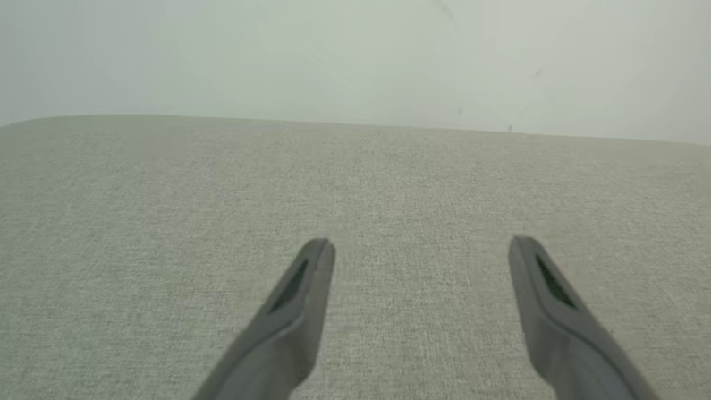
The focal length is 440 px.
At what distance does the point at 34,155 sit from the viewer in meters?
0.374

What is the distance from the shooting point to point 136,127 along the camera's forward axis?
0.418m

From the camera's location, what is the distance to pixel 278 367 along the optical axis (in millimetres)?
78

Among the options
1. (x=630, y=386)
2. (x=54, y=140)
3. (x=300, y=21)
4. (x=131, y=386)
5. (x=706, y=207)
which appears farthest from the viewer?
(x=300, y=21)

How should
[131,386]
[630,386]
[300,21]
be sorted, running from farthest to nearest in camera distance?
[300,21]
[131,386]
[630,386]

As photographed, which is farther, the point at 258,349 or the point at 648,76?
the point at 648,76

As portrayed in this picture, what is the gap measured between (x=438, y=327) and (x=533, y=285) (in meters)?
0.135

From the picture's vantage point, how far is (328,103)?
695 millimetres

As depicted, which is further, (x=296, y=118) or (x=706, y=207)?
(x=296, y=118)

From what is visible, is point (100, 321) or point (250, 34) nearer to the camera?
point (100, 321)

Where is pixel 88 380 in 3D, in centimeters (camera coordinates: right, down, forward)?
(-10.9, 7.4, 19.5)

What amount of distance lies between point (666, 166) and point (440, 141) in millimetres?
198

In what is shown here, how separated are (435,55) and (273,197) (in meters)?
0.444

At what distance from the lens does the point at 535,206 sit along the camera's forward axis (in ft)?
0.964

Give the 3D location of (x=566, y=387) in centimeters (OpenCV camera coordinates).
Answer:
(3.4, 3.0, 6.9)

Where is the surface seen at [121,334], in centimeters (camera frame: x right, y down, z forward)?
(-10.5, 6.0, 21.3)

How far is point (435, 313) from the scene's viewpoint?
0.710ft

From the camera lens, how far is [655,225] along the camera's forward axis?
277 mm

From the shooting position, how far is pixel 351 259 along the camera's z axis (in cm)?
24.8

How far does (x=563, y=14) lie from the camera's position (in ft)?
2.012

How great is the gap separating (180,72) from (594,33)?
0.622 metres

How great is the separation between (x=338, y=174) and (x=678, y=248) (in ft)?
0.762

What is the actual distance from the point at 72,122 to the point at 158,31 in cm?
25.7
